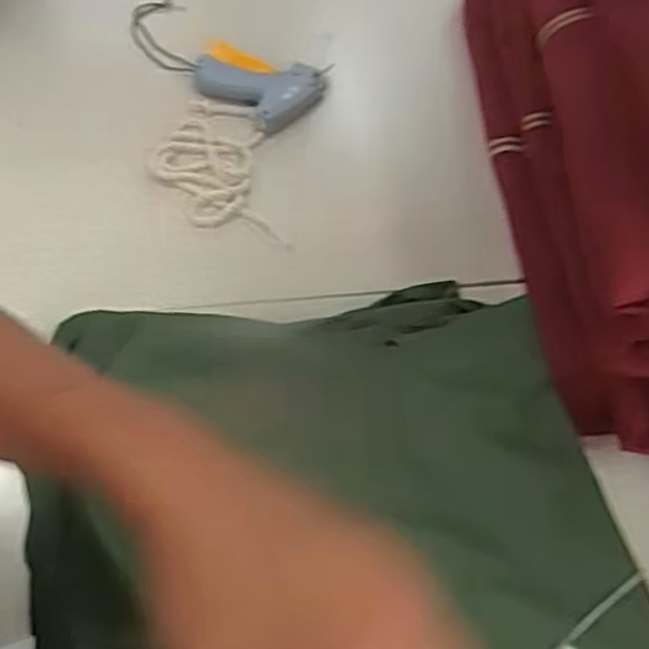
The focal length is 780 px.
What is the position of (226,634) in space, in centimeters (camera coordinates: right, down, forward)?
(-3.0, 9.3, 23.5)

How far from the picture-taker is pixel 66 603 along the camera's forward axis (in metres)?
0.405

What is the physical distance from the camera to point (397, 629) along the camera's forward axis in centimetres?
24.3

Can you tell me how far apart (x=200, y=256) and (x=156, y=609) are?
48.5 cm

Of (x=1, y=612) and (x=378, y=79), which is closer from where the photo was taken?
(x=1, y=612)

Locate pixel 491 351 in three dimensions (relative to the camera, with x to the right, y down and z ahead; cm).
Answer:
(10.8, 1.7, 53.6)

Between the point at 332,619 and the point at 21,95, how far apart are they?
0.665m

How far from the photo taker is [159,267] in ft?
2.324

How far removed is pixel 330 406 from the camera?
49.4cm

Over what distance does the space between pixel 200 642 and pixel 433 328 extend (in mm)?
342

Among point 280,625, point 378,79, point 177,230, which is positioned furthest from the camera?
point 378,79

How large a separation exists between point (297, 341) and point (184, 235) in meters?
0.213

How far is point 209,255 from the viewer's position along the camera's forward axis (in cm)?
69.0

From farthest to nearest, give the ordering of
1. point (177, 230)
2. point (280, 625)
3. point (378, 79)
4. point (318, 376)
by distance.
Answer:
point (378, 79), point (177, 230), point (318, 376), point (280, 625)

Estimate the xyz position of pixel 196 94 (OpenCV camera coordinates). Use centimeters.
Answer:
(-12.6, -22.6, 74.2)

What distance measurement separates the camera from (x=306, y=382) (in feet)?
1.629

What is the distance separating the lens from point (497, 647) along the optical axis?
1.566 feet

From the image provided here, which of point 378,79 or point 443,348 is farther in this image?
point 378,79

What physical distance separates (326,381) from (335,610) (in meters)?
0.265

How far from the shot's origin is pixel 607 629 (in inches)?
19.44

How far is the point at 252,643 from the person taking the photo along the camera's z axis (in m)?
0.236

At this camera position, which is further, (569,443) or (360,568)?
(569,443)

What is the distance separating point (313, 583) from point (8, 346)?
141 mm
